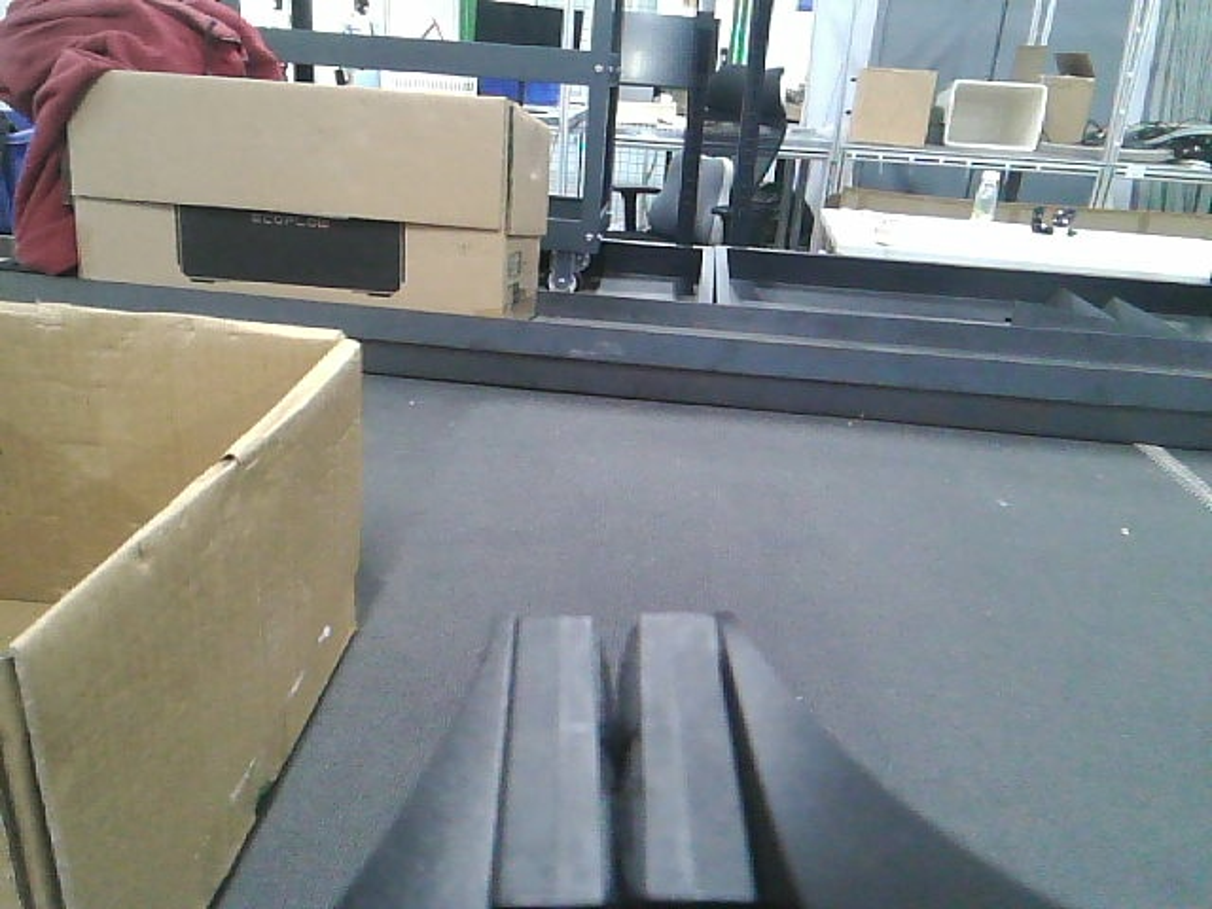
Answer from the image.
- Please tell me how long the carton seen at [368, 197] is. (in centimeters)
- 49.9 centimeters
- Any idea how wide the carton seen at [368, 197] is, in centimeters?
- 21.4 centimeters
